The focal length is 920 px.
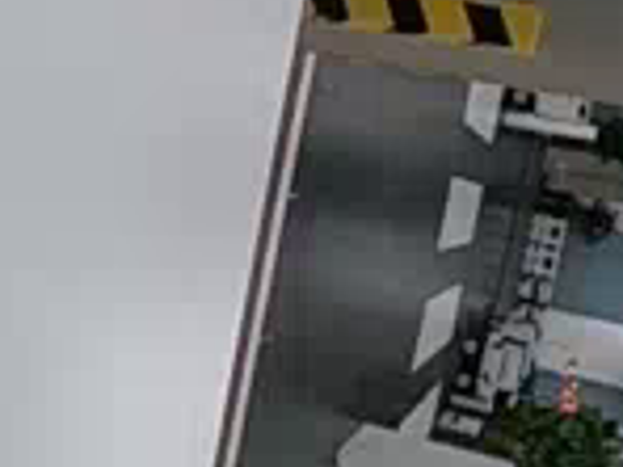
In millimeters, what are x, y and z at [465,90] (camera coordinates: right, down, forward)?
(1080, -1004, 6379)

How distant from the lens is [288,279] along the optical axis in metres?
3.463

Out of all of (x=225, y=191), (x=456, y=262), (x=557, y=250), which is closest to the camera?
(x=225, y=191)

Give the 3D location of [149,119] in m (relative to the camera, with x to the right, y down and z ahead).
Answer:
(-0.068, -0.048, 0.384)

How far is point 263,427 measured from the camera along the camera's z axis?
354.6 centimetres

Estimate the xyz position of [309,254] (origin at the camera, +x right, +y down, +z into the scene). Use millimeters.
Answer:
(-6, 84, 3637)

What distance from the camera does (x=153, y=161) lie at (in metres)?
0.396

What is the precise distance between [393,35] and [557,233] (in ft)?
39.769

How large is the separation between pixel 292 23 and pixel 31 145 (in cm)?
23.1

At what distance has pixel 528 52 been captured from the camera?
6.686 feet

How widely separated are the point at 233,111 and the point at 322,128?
9.864 ft

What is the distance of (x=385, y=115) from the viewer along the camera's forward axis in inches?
171.35

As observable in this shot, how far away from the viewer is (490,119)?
7700 mm

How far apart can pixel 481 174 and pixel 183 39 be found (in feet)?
25.578

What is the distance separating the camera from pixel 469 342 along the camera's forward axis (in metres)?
9.583

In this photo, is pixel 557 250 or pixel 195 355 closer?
pixel 195 355

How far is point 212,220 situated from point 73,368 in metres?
0.122

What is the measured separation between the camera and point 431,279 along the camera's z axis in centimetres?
656.0

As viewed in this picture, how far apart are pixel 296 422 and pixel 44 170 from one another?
3745 mm

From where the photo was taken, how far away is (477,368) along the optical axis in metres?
9.245

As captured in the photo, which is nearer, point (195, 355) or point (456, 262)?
point (195, 355)

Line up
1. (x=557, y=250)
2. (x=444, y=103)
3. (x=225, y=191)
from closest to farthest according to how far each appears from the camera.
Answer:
(x=225, y=191)
(x=444, y=103)
(x=557, y=250)

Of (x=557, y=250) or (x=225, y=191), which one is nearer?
(x=225, y=191)
